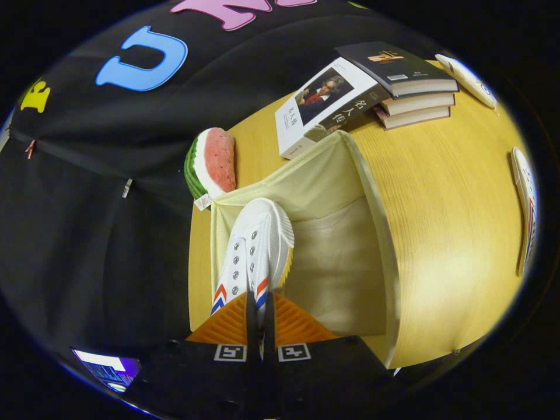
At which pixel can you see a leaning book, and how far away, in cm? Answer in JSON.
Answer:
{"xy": [321, 105], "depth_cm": 30.9}

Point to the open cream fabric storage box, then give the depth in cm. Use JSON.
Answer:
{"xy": [345, 274], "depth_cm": 28.6}

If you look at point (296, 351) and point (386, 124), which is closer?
point (296, 351)

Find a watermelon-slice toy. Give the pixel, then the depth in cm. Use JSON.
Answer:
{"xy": [211, 163], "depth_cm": 45.7}

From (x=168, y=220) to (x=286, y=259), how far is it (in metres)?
1.037

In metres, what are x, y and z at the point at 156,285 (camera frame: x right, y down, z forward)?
(-0.633, 0.449, 0.770)

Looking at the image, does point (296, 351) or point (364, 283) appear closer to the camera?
point (296, 351)

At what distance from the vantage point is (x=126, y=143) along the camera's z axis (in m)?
0.639

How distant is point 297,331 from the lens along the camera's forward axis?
0.276ft

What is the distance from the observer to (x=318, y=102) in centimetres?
31.8

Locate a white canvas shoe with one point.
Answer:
(257, 245)

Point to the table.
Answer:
[444,221]

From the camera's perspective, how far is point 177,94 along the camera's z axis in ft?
1.683

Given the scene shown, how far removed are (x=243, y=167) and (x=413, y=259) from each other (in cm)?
50.3

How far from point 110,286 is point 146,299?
0.212 metres

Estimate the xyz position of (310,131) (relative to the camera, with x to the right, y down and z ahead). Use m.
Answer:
(0.059, -0.170, 0.332)

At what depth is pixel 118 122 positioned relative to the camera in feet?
1.683

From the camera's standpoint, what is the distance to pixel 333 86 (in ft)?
0.931

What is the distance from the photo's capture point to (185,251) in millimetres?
972

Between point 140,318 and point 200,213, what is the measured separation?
726 mm

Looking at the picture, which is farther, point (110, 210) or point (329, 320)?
point (110, 210)

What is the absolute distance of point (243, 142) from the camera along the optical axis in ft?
1.990
